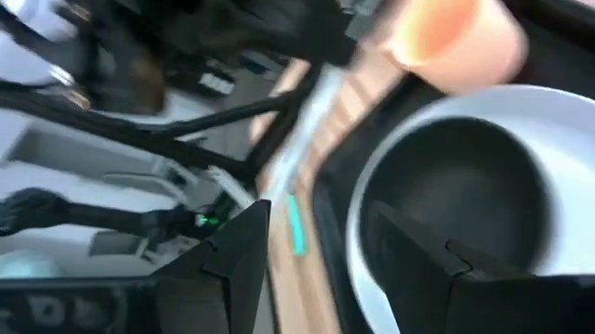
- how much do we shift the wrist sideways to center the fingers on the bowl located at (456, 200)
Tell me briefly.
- For the bowl located at (456, 200): 13 cm to the right.
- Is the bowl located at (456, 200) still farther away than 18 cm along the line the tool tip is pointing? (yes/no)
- no
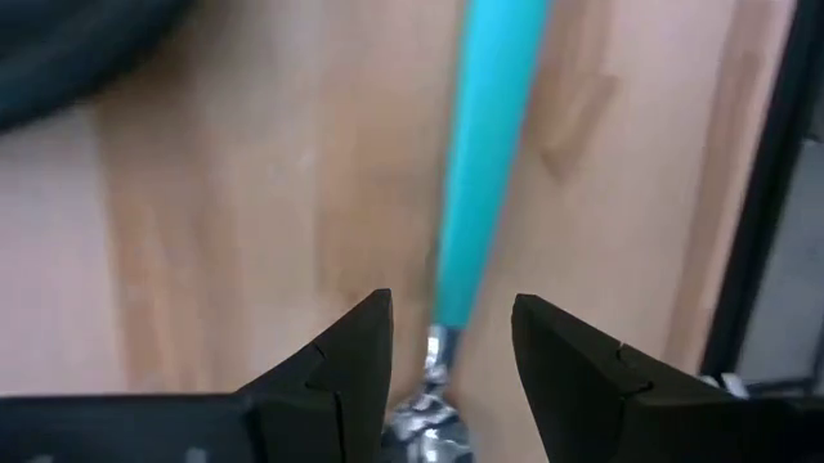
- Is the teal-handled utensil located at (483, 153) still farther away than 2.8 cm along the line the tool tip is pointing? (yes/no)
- no
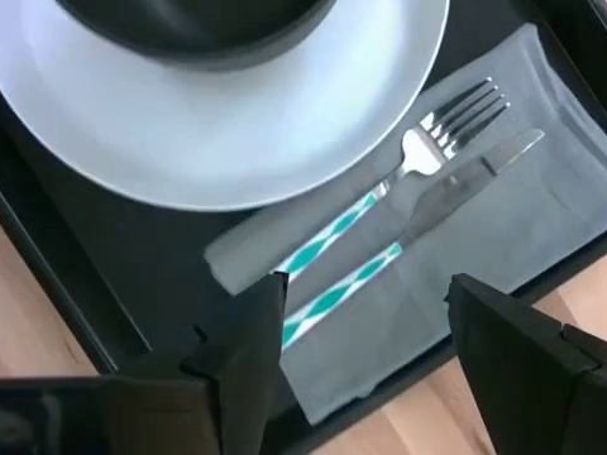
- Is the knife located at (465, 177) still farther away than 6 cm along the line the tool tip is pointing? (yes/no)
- yes
